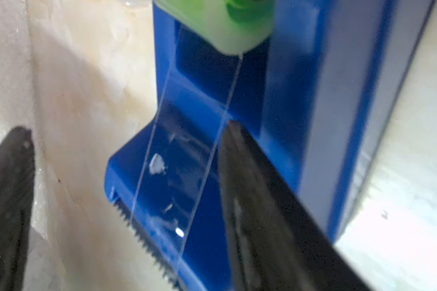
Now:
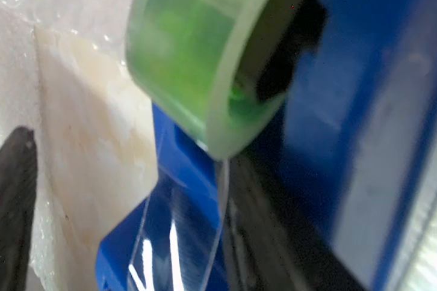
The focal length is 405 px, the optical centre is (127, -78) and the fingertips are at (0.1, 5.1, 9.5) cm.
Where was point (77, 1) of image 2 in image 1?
out of view
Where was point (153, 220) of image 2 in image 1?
[158, 139]
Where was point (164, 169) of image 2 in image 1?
[167, 96]
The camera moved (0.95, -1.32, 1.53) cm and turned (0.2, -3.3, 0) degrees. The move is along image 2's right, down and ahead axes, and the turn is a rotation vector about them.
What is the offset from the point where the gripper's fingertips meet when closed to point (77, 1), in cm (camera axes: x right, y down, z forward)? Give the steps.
In image 1: out of view, so can't triangulate
Depth by eye ≈ 12.2 cm
Right of the camera ≈ -1.5 cm
Down from the camera ≈ 2.2 cm
Offset = (right, down, depth) − fingertips = (-1.5, 2.2, 12.2) − (0.1, 5.1, 9.5) = (-1.6, -2.9, 2.7) cm
If I closed now, would that point be between the fingertips? no
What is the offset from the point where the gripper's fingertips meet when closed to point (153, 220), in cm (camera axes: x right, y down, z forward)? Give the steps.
In image 1: (158, 139)
Lens distortion: small
With the camera's turn undone = (158, 139) rotated by (-0.2, 3.3, 0) degrees = (182, 142)
Parallax in y = 142 − 220 = -78 px
Pixels from centre = 142 − (-78) = 220 px
Depth = (focal length × move down − pixels from centre × move ahead) / parallax = (405 × (-1.32) − 220 × 1.53) / (-78) = (-534.6 − 336.6) / (-78) = -871.2 / (-78) = 11.2 cm
Right of the camera ≈ 0.7 cm
Down from the camera ≈ 7.7 cm
Offset = (right, down, depth) − fingertips = (0.7, 7.7, 11.2) − (0.1, 5.1, 9.5) = (0.6, 2.6, 1.7) cm
If I closed now, would that point be between the fingertips? no
